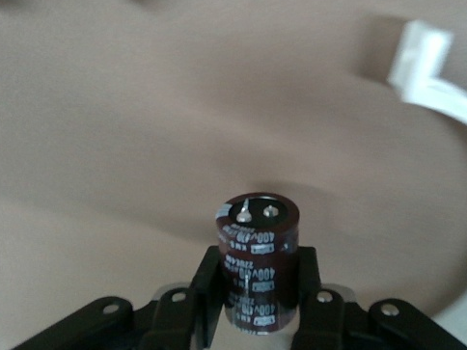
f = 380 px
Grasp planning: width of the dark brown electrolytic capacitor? 1 inch.
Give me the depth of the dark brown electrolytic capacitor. 5 inches.
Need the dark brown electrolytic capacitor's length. 2 inches.
